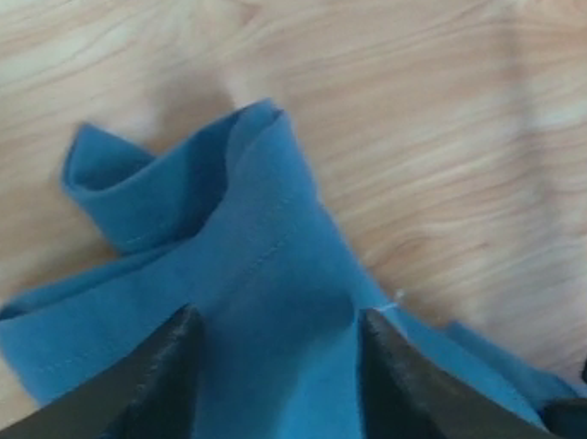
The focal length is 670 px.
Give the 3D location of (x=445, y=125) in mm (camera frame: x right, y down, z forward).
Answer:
(47, -29, 211)

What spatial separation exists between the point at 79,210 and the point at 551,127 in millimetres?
159

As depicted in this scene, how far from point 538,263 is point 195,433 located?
0.466 feet

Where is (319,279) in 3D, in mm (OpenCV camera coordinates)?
(6, 13, 148)

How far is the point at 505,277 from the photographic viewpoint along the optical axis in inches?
8.99

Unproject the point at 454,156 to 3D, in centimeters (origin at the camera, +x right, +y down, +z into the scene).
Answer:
(5.1, -2.0, 21.3)

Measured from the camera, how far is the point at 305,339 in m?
0.151

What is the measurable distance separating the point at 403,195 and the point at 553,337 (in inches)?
3.40

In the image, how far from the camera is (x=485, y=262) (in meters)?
0.224

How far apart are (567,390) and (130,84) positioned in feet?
0.592

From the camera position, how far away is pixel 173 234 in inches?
6.17

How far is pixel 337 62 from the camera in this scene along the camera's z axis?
0.628 feet

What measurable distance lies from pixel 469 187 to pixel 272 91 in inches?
2.95

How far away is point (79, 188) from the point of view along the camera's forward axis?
156 millimetres

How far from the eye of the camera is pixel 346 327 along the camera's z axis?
0.154 metres

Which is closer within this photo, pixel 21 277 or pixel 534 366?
pixel 21 277

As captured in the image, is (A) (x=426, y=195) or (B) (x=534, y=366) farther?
(B) (x=534, y=366)

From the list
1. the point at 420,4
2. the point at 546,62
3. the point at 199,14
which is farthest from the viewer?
the point at 546,62

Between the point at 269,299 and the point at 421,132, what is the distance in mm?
87

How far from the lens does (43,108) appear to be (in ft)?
0.519

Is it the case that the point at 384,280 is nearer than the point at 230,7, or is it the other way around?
the point at 230,7

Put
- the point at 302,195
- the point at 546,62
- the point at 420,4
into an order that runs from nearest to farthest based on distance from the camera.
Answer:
1. the point at 302,195
2. the point at 420,4
3. the point at 546,62

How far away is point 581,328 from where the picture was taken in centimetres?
24.8
